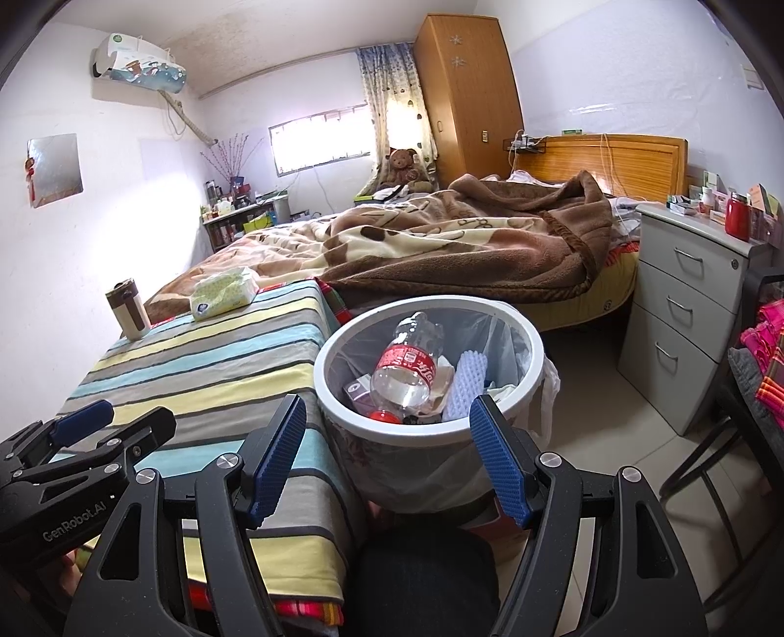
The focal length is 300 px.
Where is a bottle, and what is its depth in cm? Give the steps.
Pixel: (404, 375)
Endpoints: (383, 352), (434, 376)
Apparent size = √((434 − 383)² + (376 − 352)²) = 56 px
Actual size ≈ 5.5 cm
Distance = focal length × actual size ÷ apparent size = 300 × 5.5 ÷ 56 = 29.5 cm
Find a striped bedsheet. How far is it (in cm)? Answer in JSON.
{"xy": [224, 372], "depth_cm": 34.5}
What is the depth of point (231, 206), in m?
2.272
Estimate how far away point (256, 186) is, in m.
2.519
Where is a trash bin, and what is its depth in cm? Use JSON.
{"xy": [404, 467], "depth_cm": 24.0}
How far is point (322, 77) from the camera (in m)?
2.086
